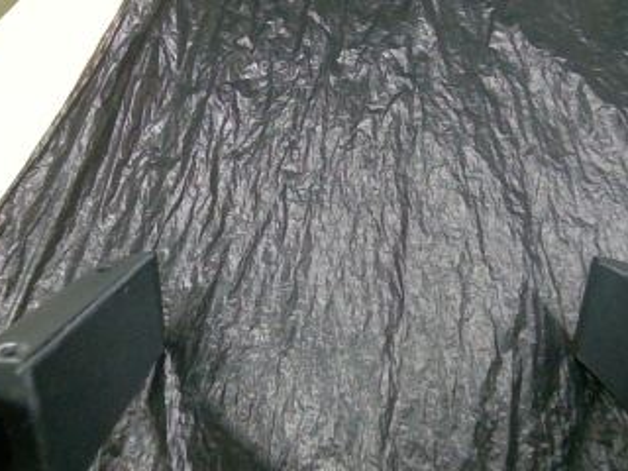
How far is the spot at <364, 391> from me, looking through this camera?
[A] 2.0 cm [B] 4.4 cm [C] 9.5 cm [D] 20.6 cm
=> [C]
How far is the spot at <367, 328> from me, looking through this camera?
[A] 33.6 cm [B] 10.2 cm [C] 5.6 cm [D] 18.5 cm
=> [B]
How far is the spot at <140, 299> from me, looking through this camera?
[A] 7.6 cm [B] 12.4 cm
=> [A]
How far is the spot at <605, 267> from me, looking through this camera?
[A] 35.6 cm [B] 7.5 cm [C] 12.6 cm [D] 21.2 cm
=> [B]
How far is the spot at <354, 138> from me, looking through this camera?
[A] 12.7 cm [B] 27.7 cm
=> [A]
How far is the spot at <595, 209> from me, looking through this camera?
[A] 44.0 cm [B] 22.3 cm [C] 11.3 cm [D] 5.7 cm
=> [C]
